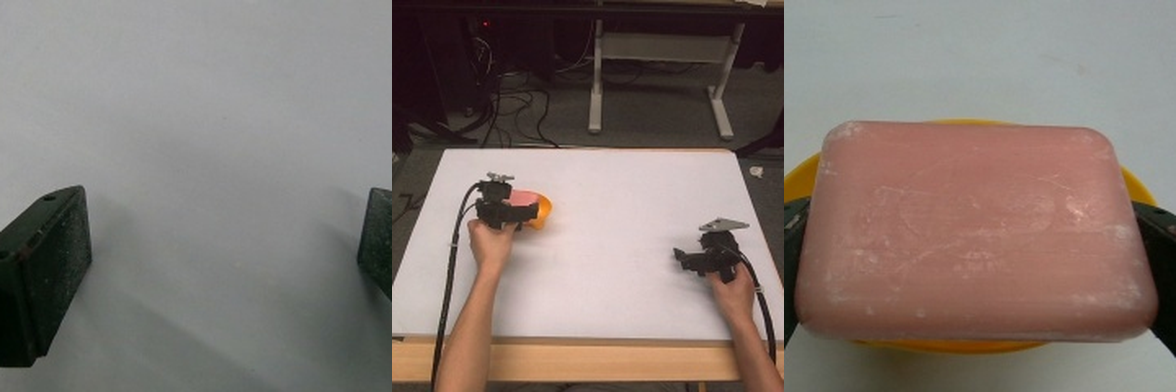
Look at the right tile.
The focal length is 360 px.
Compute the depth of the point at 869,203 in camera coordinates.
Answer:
7.4 cm
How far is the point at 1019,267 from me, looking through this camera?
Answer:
7.3 cm
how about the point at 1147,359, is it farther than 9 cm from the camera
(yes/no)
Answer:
yes
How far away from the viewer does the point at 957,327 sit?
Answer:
6.7 cm
